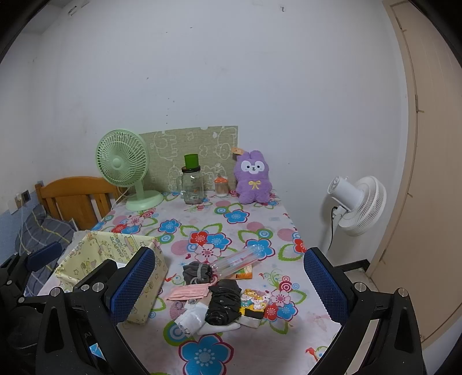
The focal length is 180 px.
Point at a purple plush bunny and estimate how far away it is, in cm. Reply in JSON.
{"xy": [251, 170], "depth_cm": 66.4}
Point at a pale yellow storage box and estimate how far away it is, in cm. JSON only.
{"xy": [98, 246], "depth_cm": 34.2}
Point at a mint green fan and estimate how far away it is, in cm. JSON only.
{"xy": [122, 156], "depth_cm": 50.6}
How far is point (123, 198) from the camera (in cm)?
77.1
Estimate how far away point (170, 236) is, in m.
0.49
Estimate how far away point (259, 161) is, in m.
0.69
